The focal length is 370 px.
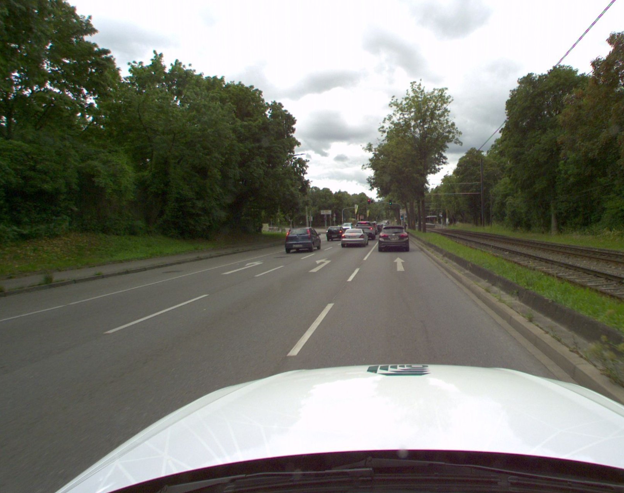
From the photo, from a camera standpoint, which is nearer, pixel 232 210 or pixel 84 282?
pixel 84 282

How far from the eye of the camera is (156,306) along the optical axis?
8.48 metres

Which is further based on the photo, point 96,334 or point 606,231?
point 606,231

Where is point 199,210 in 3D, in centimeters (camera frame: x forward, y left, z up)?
(2840, 746, 258)

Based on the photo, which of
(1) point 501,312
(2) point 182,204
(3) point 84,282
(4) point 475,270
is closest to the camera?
(1) point 501,312

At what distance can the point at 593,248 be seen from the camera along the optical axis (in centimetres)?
1740

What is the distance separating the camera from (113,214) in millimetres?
24405

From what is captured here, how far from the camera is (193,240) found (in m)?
30.2

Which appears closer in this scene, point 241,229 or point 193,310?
point 193,310

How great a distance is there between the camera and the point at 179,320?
697 centimetres

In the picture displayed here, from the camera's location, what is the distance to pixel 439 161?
41.5 meters

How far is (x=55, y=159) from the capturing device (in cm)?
1997

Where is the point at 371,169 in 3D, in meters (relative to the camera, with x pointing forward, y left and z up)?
(42.88, -7.22, 8.86)

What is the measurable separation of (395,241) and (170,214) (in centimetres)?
1603

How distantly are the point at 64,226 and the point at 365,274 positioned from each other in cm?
1555

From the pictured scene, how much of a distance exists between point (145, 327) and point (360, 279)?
18.7 ft

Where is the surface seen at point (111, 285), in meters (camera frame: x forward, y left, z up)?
(13.23, 5.89, -1.11)

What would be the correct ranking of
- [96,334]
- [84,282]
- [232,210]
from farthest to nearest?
[232,210]
[84,282]
[96,334]

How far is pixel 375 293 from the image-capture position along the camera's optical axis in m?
8.46

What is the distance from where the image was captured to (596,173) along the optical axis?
84.9 ft

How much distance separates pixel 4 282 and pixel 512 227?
4647 centimetres

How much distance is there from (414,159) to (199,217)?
20.5 meters

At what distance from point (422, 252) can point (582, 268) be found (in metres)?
9.52
